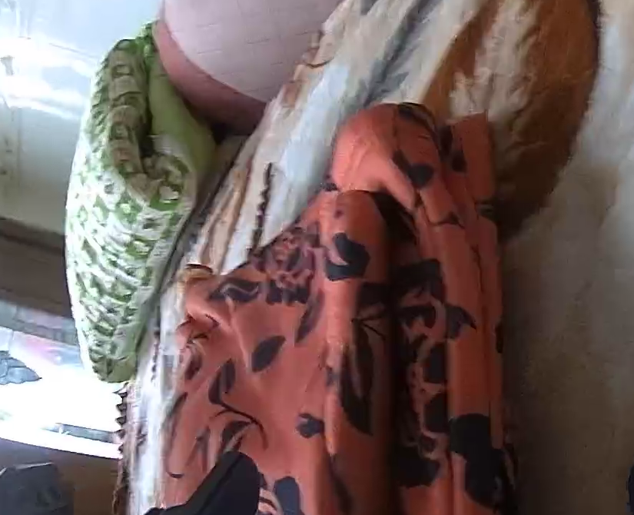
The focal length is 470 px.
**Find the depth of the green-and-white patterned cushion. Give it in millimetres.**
Roughly 566 mm

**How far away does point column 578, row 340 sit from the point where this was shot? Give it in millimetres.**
Roughly 116 mm

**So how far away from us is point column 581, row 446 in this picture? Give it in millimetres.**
Roughly 104 mm

